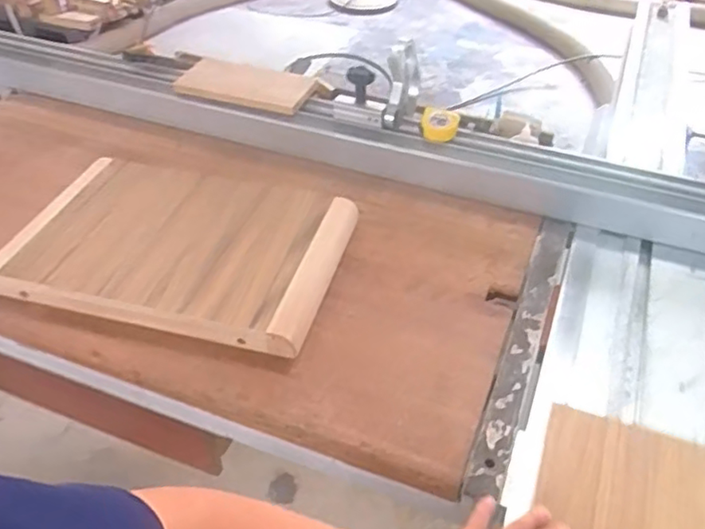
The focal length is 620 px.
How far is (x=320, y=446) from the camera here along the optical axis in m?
0.72

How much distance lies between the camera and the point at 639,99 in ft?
5.18

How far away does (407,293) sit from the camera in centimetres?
87.7

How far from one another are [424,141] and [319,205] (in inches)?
9.28

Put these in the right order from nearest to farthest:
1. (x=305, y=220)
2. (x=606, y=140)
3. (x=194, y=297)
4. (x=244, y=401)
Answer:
(x=244, y=401), (x=194, y=297), (x=305, y=220), (x=606, y=140)

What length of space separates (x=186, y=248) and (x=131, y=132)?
45.6 cm

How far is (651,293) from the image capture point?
0.88 metres

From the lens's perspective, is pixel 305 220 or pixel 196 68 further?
pixel 196 68

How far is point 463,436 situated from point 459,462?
3.5cm

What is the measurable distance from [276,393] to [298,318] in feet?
0.34

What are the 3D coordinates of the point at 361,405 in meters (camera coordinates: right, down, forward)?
(0.011, 0.167, 0.733)

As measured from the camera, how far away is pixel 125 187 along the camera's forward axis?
1000mm

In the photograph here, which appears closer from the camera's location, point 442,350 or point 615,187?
point 442,350

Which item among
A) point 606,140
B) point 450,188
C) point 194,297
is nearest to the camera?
point 194,297

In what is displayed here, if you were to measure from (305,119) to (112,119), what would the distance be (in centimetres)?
43.3

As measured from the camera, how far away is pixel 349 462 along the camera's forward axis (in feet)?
2.33

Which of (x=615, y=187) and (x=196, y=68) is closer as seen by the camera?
(x=615, y=187)

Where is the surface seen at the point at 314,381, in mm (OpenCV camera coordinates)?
(-47, 144, 766)

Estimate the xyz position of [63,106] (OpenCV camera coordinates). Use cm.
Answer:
(-59.3, -32.5, 129.7)

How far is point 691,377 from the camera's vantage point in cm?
76.6

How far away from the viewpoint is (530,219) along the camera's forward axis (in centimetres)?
101.1

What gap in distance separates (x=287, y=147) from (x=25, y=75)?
0.63 meters

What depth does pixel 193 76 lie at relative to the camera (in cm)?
120.0
